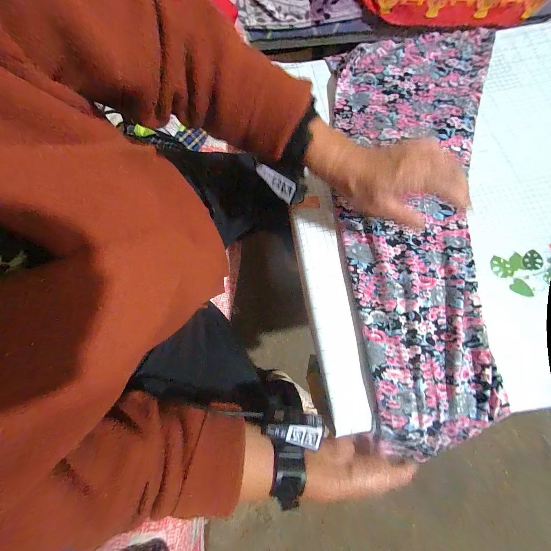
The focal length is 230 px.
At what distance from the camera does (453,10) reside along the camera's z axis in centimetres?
78.6

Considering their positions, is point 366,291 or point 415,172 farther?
point 366,291

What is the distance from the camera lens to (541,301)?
292 millimetres

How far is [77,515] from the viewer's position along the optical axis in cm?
17.5

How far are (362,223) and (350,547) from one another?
2.854 ft

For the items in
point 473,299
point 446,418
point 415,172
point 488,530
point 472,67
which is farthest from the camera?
point 488,530

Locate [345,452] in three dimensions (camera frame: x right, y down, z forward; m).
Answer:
(0.087, 0.220, 0.288)

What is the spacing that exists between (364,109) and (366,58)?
105 mm

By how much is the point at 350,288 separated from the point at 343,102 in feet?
1.018

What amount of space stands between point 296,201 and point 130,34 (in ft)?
0.767

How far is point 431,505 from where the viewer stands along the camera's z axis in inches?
25.81

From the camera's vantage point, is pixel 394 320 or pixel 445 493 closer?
pixel 394 320

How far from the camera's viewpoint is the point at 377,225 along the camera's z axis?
31.3cm

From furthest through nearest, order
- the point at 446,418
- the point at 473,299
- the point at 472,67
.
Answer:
the point at 472,67
the point at 473,299
the point at 446,418

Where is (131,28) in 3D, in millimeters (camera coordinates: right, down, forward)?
(-117, -200, 187)

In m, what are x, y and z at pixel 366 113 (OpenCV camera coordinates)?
(0.145, -0.258, 0.369)

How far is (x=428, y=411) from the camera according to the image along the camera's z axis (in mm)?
260

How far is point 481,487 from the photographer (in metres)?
0.640

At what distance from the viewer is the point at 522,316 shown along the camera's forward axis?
0.285m

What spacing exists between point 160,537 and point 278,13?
1413mm

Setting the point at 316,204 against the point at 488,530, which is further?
the point at 488,530

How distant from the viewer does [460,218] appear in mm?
316
